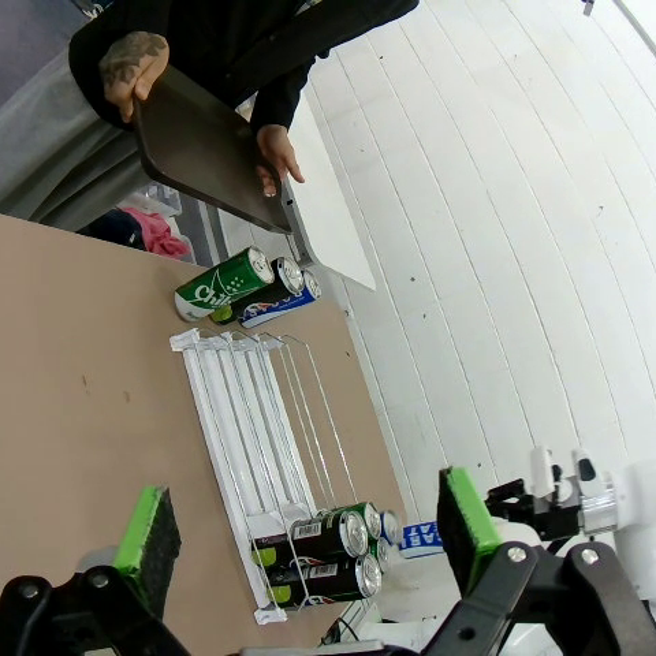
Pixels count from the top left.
will need to grip the can near x=245, y=272, how wide is it -> approx. 4.7 centimeters
Hey, which is nearer the camera, the can near x=245, y=272 or the rack? -> the can
